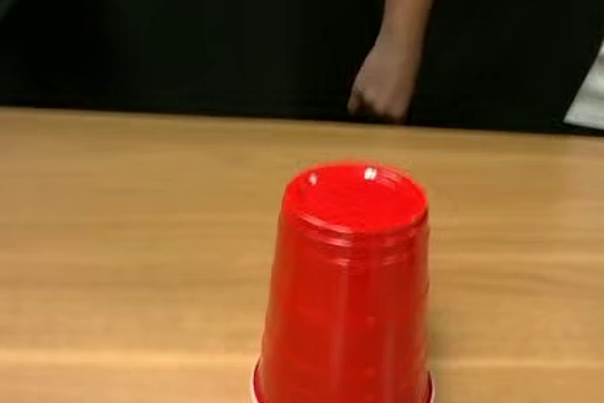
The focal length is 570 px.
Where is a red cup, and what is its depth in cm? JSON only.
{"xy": [343, 386], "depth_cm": 25.4}
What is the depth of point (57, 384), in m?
0.289
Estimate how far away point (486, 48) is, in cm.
61.9
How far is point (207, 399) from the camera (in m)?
0.289
